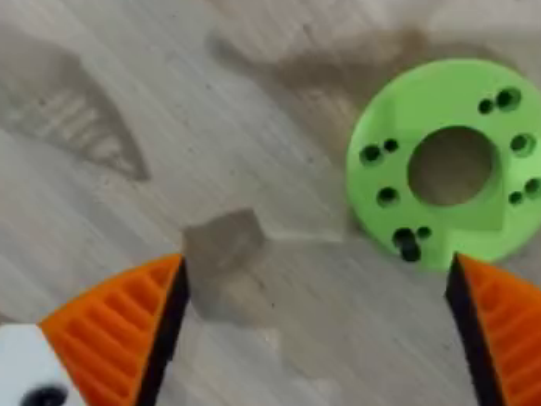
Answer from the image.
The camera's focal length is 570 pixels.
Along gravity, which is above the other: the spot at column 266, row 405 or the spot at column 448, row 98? The spot at column 448, row 98.
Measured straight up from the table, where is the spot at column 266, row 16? 0.0 cm.
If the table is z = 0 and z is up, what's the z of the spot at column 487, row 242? 1.8 cm.
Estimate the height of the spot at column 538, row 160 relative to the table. 1.9 cm.
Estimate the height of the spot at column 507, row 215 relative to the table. 1.7 cm.
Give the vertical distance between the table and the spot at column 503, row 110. 1.9 cm.
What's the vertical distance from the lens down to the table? 25.8 cm.
